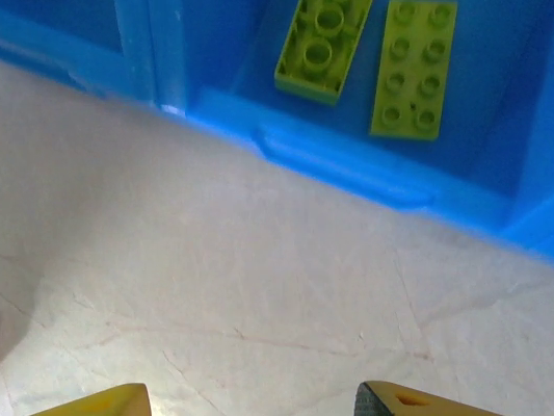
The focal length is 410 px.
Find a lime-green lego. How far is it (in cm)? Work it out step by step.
Position in the image: (419, 26)
Endpoints: (381, 64), (445, 73)
Span in pixels = √((445 - 381)² + (73 - 64)²) = 65 px
Real span ≈ 3.0 cm
Depth = focal length × real span / span in pixels = 410 × 3.0 / 65 = 18.9 cm
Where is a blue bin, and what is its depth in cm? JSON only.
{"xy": [502, 172], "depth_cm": 16.6}
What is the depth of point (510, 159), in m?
0.163
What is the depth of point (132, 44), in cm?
13.9
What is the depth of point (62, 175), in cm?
22.7
